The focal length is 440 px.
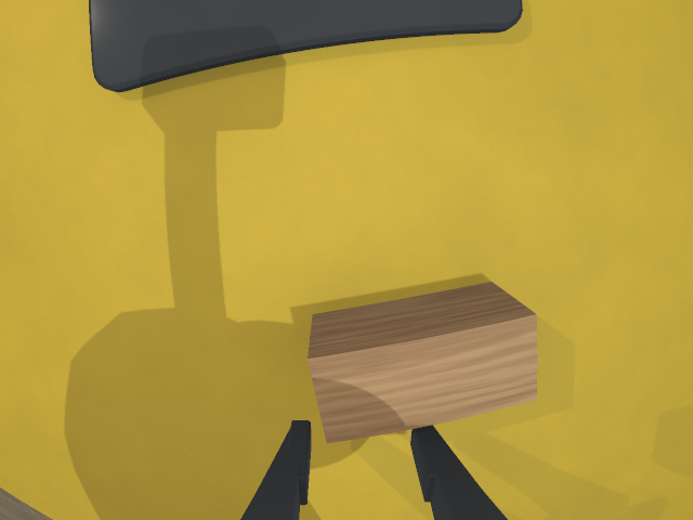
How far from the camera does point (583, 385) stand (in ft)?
0.56

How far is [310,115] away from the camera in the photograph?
5.70 inches

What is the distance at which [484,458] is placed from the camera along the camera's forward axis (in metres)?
0.18

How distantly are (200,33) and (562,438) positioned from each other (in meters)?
0.23

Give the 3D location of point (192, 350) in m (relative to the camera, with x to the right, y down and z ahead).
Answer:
(-0.060, 0.035, 0.161)

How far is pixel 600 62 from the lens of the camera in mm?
143

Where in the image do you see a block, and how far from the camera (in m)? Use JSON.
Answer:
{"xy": [421, 361], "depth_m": 0.122}

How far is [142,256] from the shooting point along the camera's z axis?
0.500ft

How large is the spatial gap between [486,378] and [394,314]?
0.04 metres

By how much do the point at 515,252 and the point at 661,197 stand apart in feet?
0.25

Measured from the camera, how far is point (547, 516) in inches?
7.41

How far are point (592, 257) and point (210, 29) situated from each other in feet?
0.55

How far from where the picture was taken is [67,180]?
0.14 m

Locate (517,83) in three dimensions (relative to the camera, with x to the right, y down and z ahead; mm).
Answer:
(64, -65, 145)

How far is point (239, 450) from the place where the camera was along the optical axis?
0.17 metres
